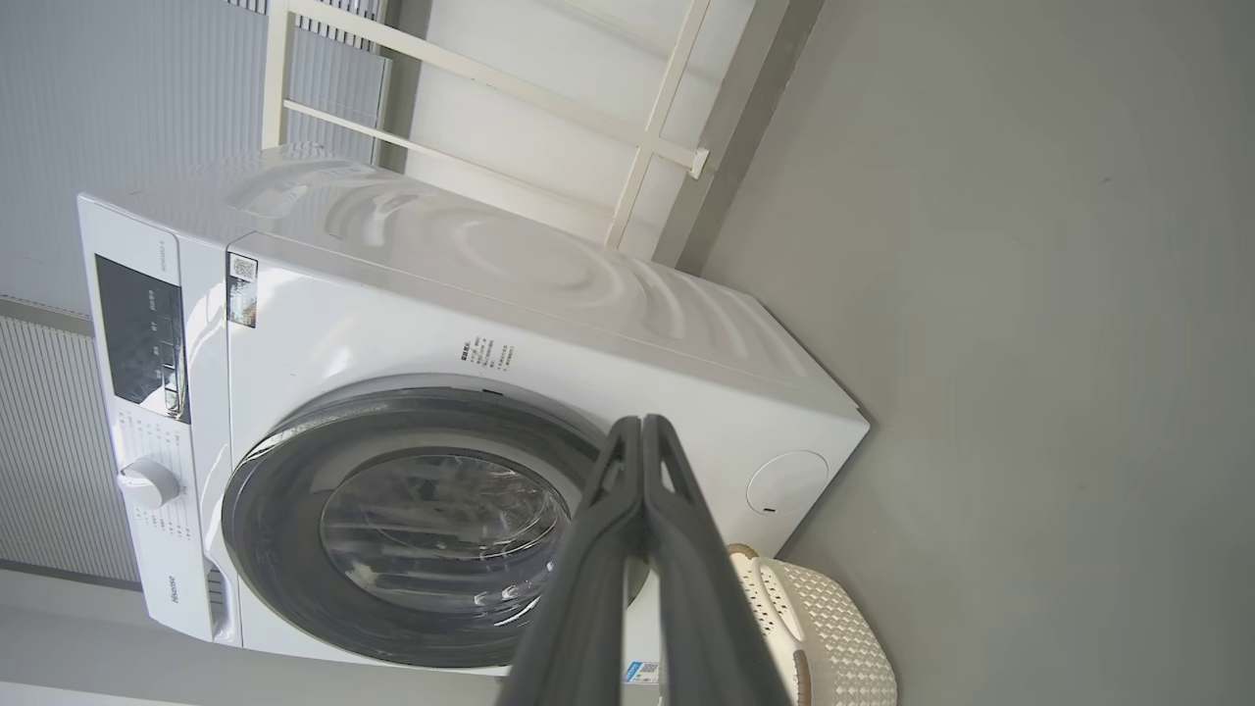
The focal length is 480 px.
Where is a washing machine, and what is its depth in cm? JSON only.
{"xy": [380, 356], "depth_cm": 41.2}
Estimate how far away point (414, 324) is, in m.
0.409
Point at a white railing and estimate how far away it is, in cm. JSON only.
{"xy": [376, 32], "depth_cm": 88.1}
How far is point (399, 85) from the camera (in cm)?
100.0
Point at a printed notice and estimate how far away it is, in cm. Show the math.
Location: (490, 354)
Edges: (464, 345), (511, 361)
Size in pixels = sqrt((511 - 464)**2 + (361 - 345)**2) = 50 px
Physical size ~ 4.2 cm
Distance from the camera = focal length * physical size / size in pixels = 480 * 4.2 / 50 = 40.3 cm
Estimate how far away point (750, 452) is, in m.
0.531
